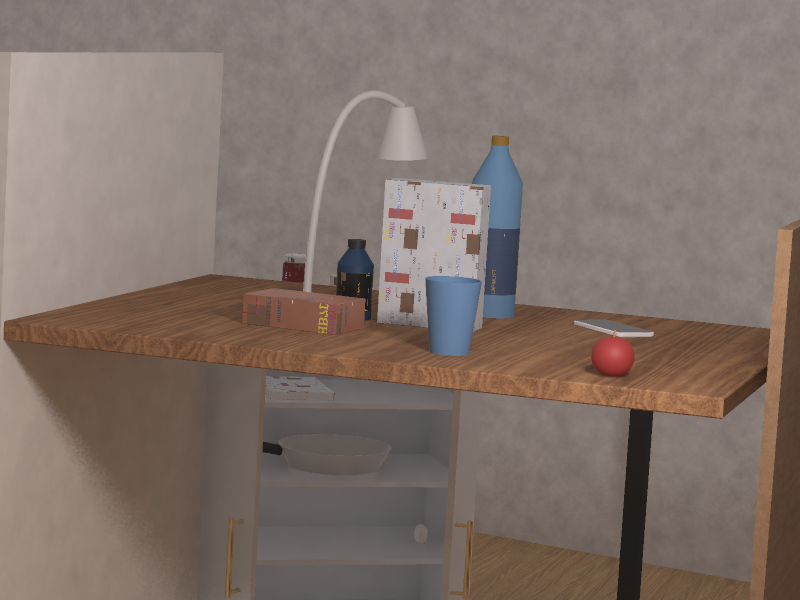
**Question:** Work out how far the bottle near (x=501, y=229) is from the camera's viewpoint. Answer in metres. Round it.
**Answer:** 4.0

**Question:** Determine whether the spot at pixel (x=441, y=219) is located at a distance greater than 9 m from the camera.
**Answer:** no

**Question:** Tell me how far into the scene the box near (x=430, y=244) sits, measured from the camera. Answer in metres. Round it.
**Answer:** 3.8

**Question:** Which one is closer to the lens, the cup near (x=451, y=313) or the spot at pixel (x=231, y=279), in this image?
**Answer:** cup near (x=451, y=313)

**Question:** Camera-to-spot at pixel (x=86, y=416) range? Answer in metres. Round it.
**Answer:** 4.0

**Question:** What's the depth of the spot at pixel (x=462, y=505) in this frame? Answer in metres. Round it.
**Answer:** 4.6

